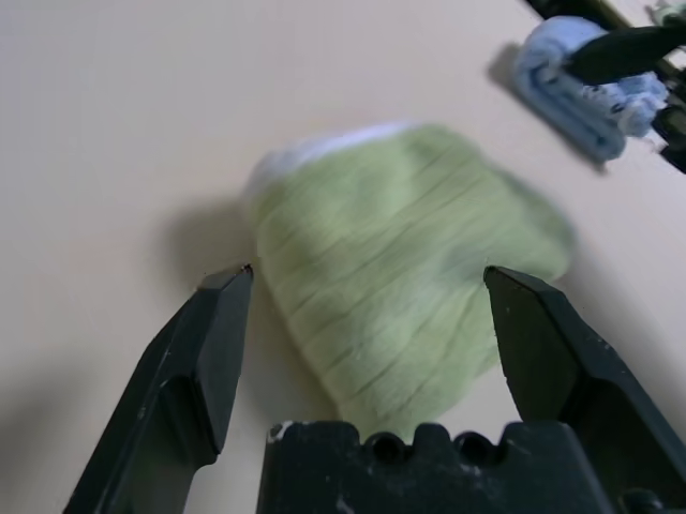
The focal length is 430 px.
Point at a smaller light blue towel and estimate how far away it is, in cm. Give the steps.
Position in the image: (596, 115)
Opposite edges: (529, 35), (644, 135)
Size in the image = √((644 - 529)² + (135 - 35)²) = 152 px
Real size ≈ 14.2 cm
Depth = focal length × real size / size in the image = 430 × 14.2 / 152 = 40.2 cm
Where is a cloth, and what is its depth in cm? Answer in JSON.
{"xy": [379, 224], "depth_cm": 16.7}
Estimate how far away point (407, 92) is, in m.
0.326
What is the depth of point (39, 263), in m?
0.157
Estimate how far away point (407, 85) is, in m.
0.332
